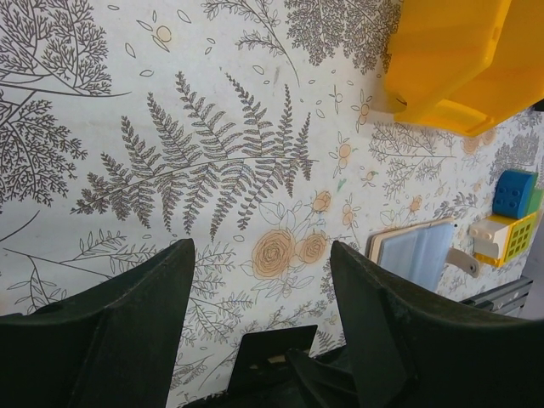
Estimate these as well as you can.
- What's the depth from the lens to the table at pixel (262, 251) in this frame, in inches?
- ~9.6 in.
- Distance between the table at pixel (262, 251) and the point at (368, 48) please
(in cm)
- ~17.0 cm.
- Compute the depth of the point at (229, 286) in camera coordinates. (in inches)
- ~9.3 in.
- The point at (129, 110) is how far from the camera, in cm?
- ~16.6 cm.
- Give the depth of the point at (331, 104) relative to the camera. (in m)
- ~0.242 m.
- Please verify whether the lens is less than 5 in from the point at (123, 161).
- No.
